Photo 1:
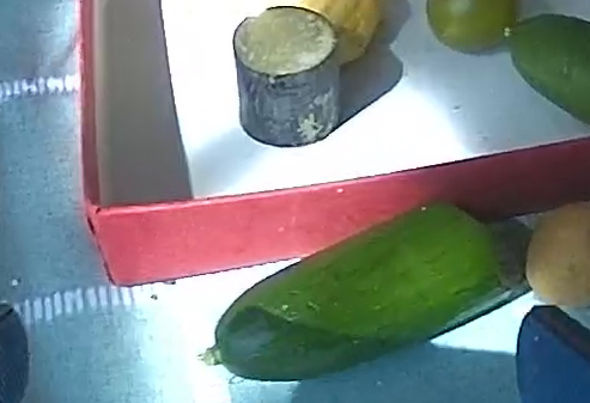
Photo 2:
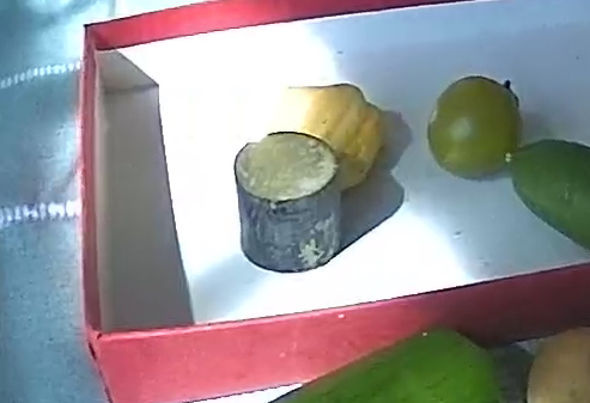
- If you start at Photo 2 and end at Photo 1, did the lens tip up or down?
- Down.
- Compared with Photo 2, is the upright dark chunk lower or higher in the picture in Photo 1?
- Higher.
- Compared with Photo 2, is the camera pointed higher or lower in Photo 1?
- Lower.
